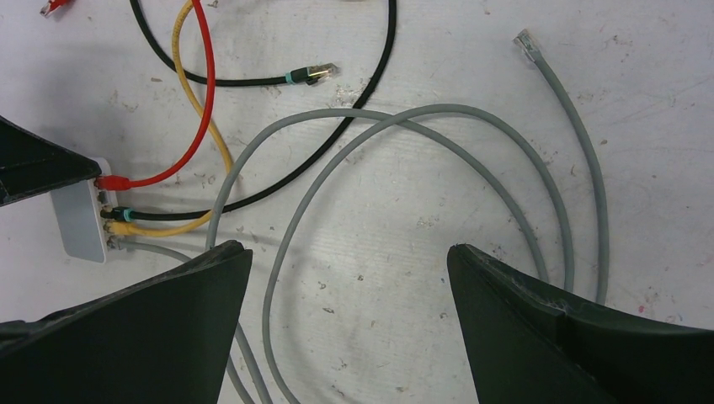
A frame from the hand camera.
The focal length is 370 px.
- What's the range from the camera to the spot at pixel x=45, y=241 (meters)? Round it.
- About 0.41 meters.
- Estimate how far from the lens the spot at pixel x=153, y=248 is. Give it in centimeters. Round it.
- About 38 centimeters.
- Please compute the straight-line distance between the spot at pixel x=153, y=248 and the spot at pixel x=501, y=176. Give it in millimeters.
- About 342 millimeters.
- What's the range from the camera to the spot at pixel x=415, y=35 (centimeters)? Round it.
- About 29 centimeters.
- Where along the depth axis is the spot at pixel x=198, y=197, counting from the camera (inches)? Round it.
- About 14 inches.
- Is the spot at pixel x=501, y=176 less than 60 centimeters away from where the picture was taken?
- Yes.
